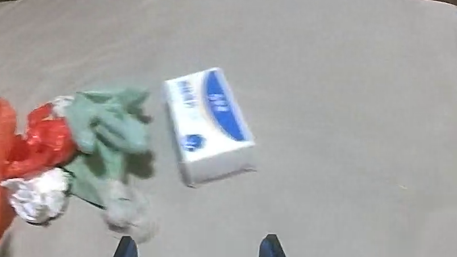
> Where should a robot be, left or right of the green glove seen at (107, 124), to pull it away from the side edge of the picture it's nearest?
right
> To switch this shot from landscape to portrait, suppose you rotate it a quarter turn to the left, counterclockwise. Would the green glove seen at (107, 124) then sit below or above the white-and-blue tissue pack seen at (210, 121)?
below
> Which side of the white-and-blue tissue pack seen at (210, 121), left or right, should a spoon go if it must sit between the white-and-blue tissue pack seen at (210, 121) and the grey wad seen at (133, 214) in the picture?
left
> Would the grey wad seen at (133, 214) be on the left or right hand side of a person facing the camera head-on?
right
